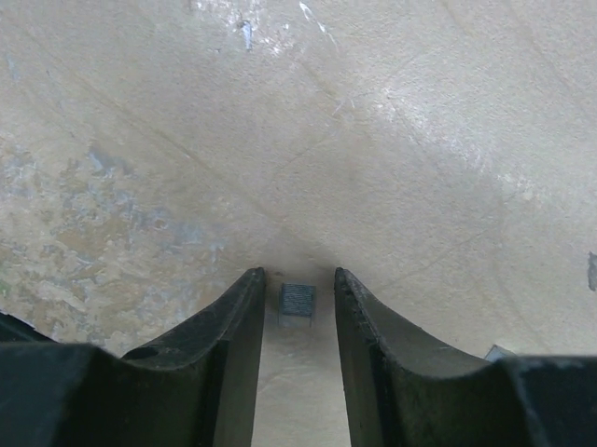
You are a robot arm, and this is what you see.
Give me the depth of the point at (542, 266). 14.5 centimeters.
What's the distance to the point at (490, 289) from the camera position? 14.8 centimeters from the camera.
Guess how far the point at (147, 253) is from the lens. Estimated at 15.4 centimeters.
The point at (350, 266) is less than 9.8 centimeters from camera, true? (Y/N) N
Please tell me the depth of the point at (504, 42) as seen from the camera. I'd say 12.6 centimeters.
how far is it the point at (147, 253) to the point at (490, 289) About 12.9 centimeters, straight-line.
